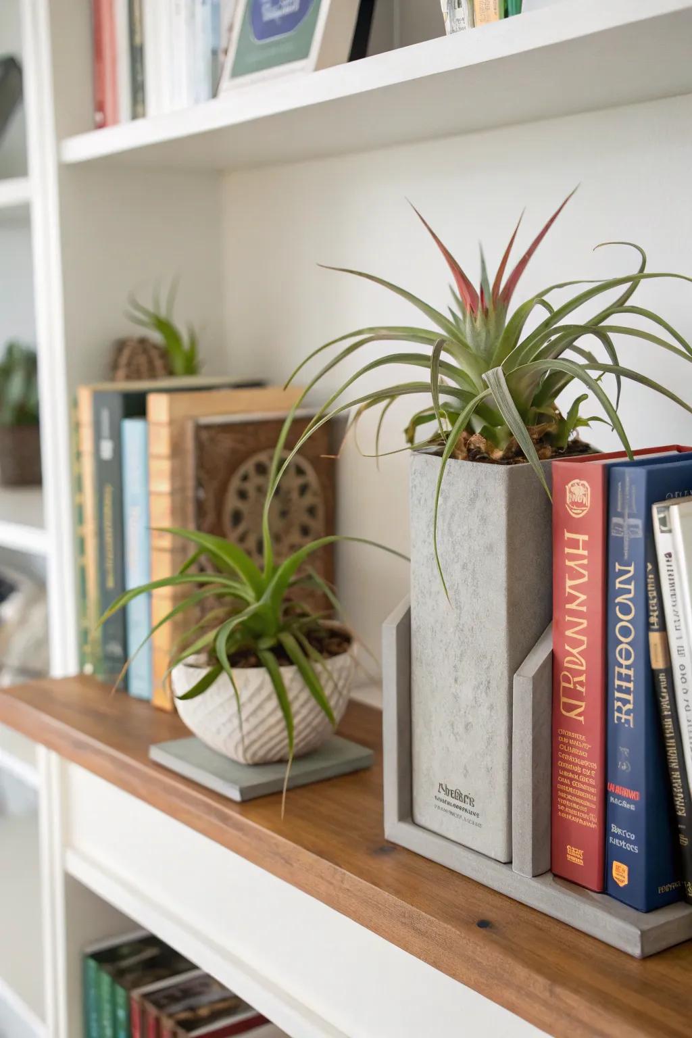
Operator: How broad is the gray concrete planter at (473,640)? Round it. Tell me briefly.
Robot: Approximately 7 centimetres.
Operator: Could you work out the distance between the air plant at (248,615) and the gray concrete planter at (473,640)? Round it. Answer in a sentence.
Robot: My estimate is 19 centimetres.
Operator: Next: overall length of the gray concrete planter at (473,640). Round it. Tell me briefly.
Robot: around 22 centimetres
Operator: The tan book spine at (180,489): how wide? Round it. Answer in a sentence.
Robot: I'd say 3 centimetres.
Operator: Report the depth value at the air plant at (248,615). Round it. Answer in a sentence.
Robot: It's 108 centimetres away.
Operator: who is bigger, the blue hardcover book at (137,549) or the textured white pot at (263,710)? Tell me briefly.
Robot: The blue hardcover book.
